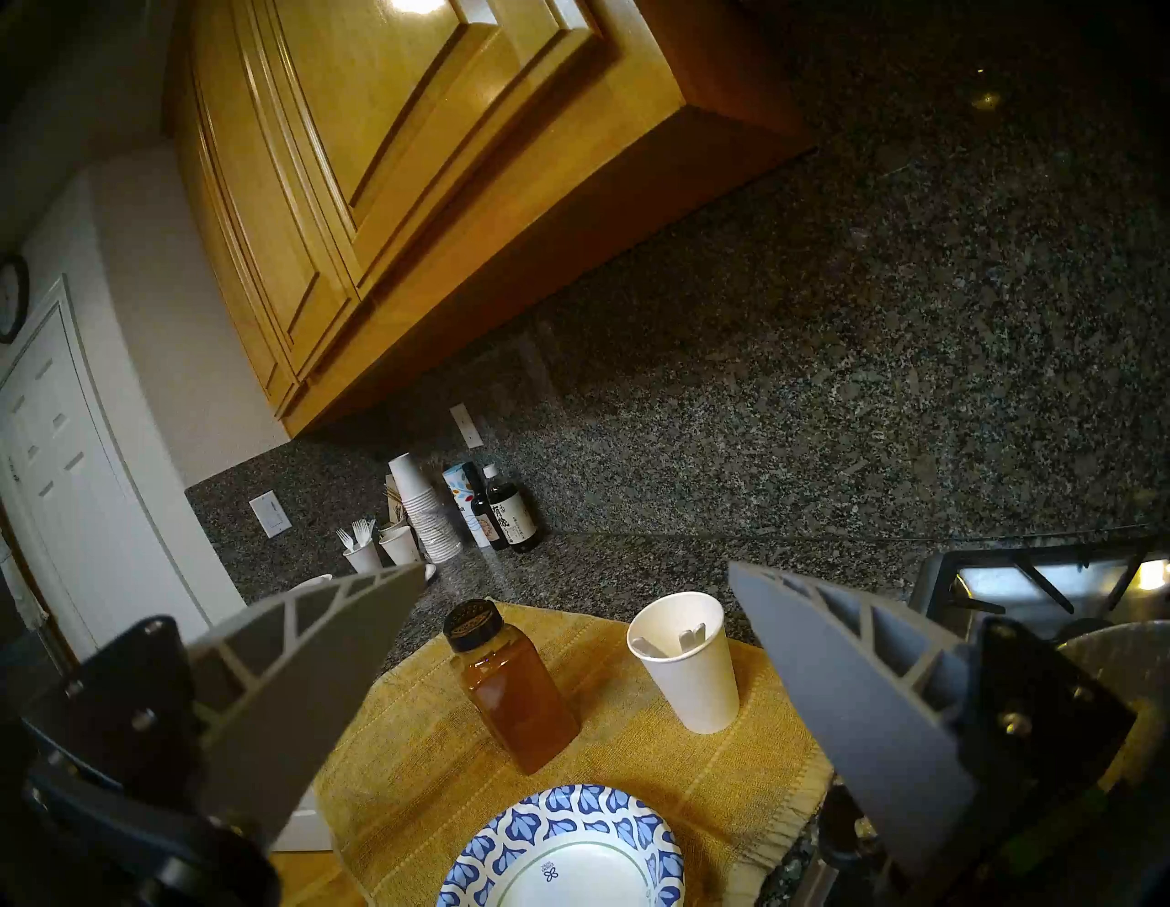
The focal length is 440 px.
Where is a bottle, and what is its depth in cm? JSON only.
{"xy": [497, 666], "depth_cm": 39.9}
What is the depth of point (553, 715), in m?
0.422
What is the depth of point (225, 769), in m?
0.049
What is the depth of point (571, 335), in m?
0.725
